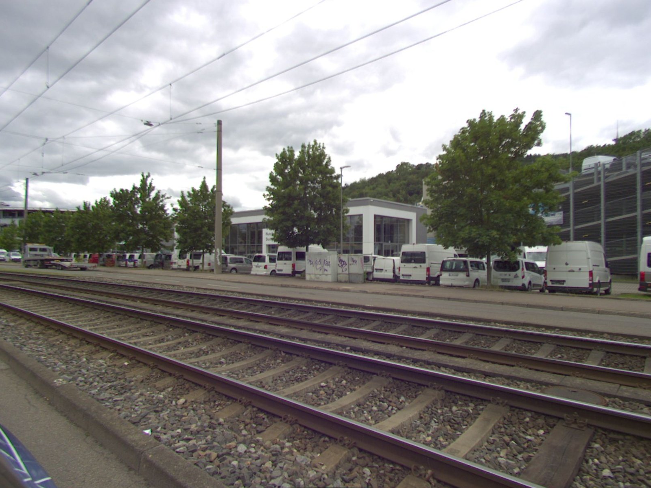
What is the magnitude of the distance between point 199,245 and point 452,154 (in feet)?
72.8

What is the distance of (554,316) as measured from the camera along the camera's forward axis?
9.58 m

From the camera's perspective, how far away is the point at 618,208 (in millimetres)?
27739

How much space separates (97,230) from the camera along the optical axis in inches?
1896

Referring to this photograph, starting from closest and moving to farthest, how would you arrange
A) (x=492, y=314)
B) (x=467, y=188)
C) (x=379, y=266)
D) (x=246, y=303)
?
(x=492, y=314) < (x=246, y=303) < (x=467, y=188) < (x=379, y=266)

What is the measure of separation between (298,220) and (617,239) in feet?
91.0

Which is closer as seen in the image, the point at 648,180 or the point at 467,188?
the point at 467,188

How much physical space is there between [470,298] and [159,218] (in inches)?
1501

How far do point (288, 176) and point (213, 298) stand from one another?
1315 cm

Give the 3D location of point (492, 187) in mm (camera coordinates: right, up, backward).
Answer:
(7045, 2317, -16944)

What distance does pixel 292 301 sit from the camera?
38.2ft

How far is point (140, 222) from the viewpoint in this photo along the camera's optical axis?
40060 mm

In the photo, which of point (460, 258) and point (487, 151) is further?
point (460, 258)

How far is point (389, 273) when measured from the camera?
24.6m

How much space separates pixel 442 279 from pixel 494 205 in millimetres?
5399

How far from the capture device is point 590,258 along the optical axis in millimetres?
17255

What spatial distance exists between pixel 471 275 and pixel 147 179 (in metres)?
34.5

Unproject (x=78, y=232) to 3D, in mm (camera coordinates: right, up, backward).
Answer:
(-28826, 1307, -47937)

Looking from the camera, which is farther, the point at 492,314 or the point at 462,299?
the point at 462,299

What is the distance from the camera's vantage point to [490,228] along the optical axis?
16.1 m

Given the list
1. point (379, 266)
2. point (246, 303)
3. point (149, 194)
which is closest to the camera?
point (246, 303)

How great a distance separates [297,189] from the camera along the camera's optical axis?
23718mm

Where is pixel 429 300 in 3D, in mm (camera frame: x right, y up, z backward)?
(3622, -1904, -14117)
